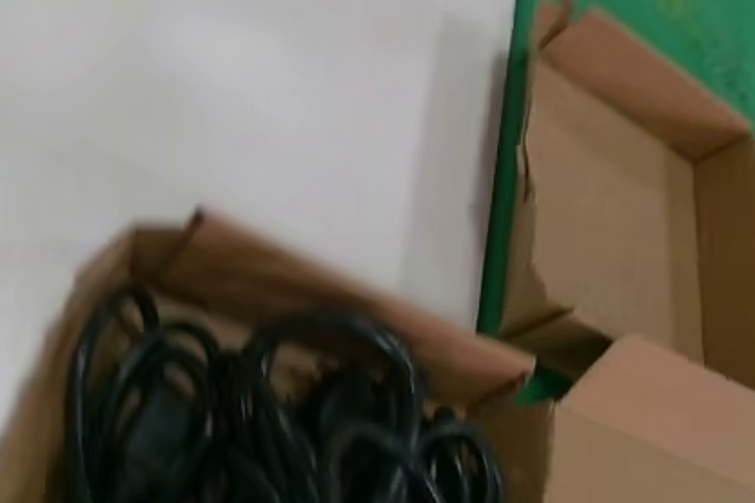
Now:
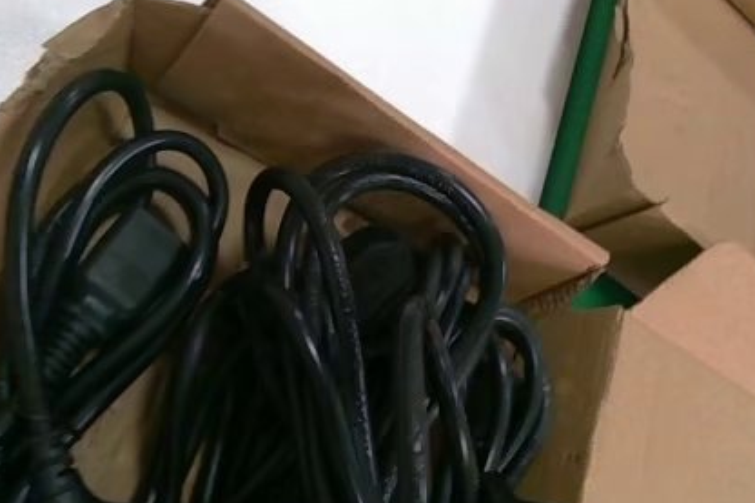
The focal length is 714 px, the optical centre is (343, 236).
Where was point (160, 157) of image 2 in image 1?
[167, 340]
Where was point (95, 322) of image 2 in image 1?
[135, 484]
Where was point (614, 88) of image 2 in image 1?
[524, 212]
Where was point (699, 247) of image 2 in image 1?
[609, 340]
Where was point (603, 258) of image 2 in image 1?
[531, 363]
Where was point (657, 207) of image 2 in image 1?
[570, 313]
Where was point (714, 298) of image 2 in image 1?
[626, 380]
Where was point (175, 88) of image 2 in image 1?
[172, 282]
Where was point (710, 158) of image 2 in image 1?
[620, 246]
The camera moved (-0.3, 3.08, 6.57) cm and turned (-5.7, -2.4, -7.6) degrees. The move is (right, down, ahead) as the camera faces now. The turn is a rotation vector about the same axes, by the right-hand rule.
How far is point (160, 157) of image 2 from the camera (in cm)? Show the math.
Same point in image 1: (167, 340)
Lens distortion: small
Corrected for the turn = (167, 340) rotated by (5.7, 2.4, 7.6) degrees = (192, 246)
Disparity in y = 246 - 157 = 89 px
Pixels from centre = 246 - 236 = 10 px
Depth = (focal length * move down - pixels from centre * move ahead) / disparity = (714 * 3.08 - 10 * 6.57) / 89 = (2199.12 - 65.7) / 89 = 2133.42 / 89 = 24.0 cm
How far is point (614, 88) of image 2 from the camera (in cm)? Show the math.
Same point in image 1: (524, 212)
Lens distortion: small
Corrected for the turn = (524, 212) rotated by (5.7, 2.4, 7.6) degrees = (564, 167)
Disparity in y = 167 - 88 = 79 px
Pixels from centre = 167 - 236 = -69 px
Depth = (focal length * move down - pixels from centre * move ahead) / disparity = (714 * 3.08 - (-69) * 6.57) / 79 = (2199.12 - (-453.33)) / 79 = 2652.45 / 79 = 33.6 cm
